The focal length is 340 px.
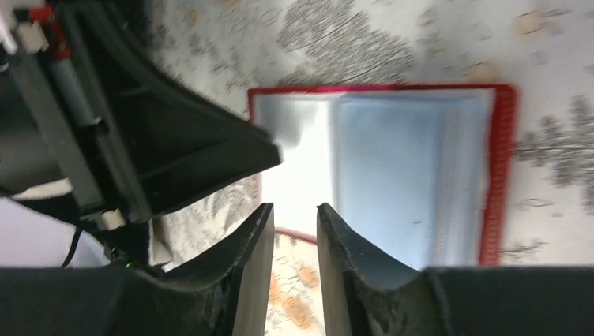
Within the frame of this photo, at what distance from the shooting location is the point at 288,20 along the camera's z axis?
20.9 cm

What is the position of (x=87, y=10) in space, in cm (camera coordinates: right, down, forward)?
(-8.1, -6.1, 13.0)

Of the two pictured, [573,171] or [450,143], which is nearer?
[573,171]

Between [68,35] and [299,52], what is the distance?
12.1cm

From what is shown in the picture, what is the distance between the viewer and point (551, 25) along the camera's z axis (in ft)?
0.43

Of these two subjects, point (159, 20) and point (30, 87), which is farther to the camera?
point (159, 20)

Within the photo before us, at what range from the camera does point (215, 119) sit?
176mm

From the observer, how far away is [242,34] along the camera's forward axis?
237 millimetres

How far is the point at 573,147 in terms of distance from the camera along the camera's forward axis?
0.442 feet

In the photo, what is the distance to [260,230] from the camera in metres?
0.11

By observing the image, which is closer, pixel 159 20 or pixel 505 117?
pixel 505 117

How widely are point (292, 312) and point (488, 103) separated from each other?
0.21m

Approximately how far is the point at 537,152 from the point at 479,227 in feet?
0.14

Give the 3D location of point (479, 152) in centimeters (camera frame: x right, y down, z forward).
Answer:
(8.4, -0.7, 15.8)

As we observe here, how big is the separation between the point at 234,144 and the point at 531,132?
0.14 metres

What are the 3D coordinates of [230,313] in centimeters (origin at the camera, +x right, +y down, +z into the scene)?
(-1.2, 2.6, 6.0)

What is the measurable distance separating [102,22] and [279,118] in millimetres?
117

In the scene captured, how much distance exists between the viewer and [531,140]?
0.14 meters

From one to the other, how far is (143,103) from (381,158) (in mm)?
121

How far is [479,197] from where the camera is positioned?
162 mm

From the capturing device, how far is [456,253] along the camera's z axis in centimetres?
17.3

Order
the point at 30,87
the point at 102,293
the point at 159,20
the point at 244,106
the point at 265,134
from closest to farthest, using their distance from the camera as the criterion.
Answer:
1. the point at 102,293
2. the point at 30,87
3. the point at 265,134
4. the point at 244,106
5. the point at 159,20

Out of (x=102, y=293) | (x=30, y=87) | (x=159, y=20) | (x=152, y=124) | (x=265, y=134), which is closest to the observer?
(x=102, y=293)
